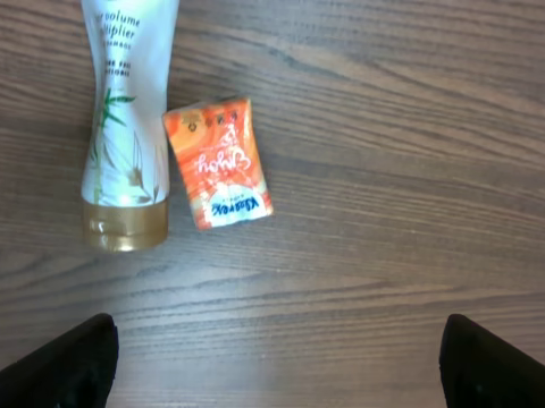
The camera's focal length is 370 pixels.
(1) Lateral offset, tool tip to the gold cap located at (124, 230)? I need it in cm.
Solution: Left by 8 centimetres
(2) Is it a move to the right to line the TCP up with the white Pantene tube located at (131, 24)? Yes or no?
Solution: No
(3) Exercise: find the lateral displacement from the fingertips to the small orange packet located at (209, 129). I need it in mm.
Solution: Left by 36 millimetres
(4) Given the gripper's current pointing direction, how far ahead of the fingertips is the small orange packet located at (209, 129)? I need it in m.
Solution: About 0.14 metres
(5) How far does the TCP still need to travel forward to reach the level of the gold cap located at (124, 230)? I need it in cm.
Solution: About 10 centimetres
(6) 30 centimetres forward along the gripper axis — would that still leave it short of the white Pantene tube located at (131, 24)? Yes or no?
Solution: No
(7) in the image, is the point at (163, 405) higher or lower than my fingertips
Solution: Lower
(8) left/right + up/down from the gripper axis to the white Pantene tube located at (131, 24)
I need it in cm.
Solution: Left by 6 centimetres, up by 7 centimetres
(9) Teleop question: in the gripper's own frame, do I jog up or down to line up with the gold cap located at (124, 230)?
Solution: Down
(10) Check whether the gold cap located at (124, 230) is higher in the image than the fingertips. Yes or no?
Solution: Yes
